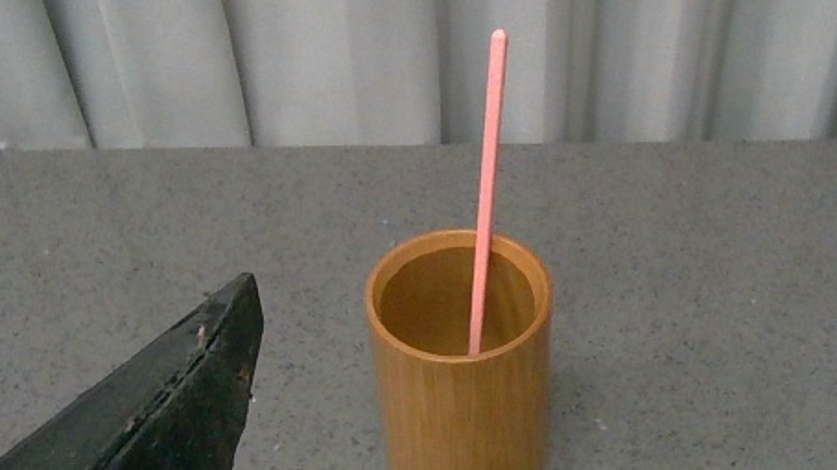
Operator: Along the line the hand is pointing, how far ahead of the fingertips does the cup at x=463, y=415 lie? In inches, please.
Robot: The cup at x=463, y=415 is 4.9 inches ahead.
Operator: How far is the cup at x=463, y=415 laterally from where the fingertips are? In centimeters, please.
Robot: For the cup at x=463, y=415: 1.8 centimeters to the left.
